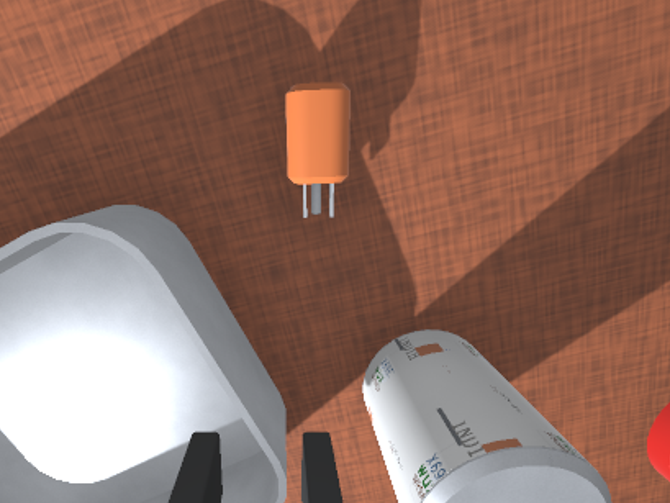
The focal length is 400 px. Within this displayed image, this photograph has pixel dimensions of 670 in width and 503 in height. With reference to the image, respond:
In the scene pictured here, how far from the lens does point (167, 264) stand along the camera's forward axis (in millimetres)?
170

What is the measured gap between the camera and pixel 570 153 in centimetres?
23.3

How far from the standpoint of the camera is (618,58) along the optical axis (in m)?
0.226

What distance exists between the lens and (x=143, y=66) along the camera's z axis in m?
0.196

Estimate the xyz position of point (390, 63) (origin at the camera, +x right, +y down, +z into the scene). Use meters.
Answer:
(0.023, -0.086, 0.212)

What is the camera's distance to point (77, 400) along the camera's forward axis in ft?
0.729

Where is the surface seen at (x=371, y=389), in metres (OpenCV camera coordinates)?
(0.019, 0.080, 0.225)

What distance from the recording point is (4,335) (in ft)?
0.682

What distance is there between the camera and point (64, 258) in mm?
204

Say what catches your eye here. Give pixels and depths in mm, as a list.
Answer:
- plug (318,138): 183 mm
- can (480,471): 139 mm
- bin (23,420): 220 mm

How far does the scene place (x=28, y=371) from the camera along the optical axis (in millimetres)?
214
